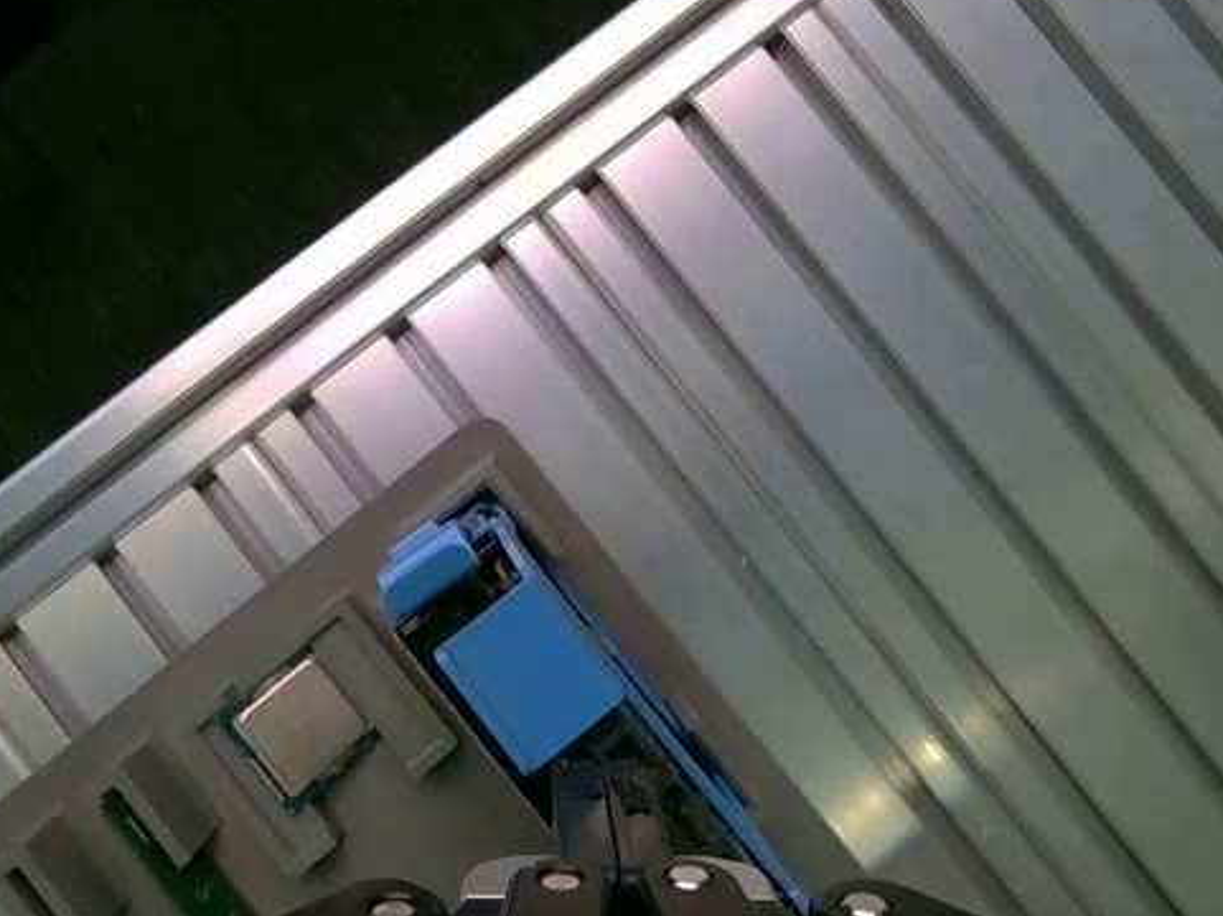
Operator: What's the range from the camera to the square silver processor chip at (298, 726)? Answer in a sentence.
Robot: Along the camera's viewing axis, the square silver processor chip at (298, 726) is 0.303 m out.
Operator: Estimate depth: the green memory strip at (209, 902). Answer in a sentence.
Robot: The green memory strip at (209, 902) appears at a camera distance of 0.292 m.
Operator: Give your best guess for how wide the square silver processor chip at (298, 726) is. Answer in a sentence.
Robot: From the image, the width of the square silver processor chip at (298, 726) is estimated at 0.031 m.
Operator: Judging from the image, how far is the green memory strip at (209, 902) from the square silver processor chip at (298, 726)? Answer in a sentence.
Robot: The green memory strip at (209, 902) and the square silver processor chip at (298, 726) sit about 0.055 m from each other.
